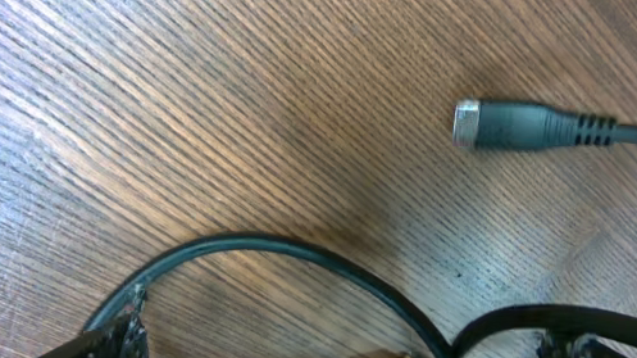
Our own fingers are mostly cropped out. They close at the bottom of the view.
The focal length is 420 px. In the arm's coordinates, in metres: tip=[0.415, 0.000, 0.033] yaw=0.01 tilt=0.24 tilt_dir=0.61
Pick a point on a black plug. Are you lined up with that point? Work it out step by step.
Black plug: pixel (496, 123)
Going straight down, the gripper lands at: (321, 255)
Gap right in the picture ≈ 0.056 m
Gap up in the picture ≈ 0.041 m
Picture right, in the arm's axes = (cos(yaw), sin(yaw)) = (cos(0.01), sin(0.01)) = (1.000, 0.010)
Picture up, in the arm's axes = (-sin(yaw), cos(yaw)) = (-0.010, 1.000)
Move = gap right * picture right + gap up * picture up = 0.056 * (1.000, 0.010) + 0.041 * (-0.010, 1.000) = (0.056, 0.042) m
New position = tip + move = (0.415, 0.000) + (0.056, 0.042) = (0.471, 0.042) m
Distance to move = sqrt(0.056^2 + 0.042^2) = 0.070 m
Lined up (within 0.02 m)? 0.070 >= 0.02, so no
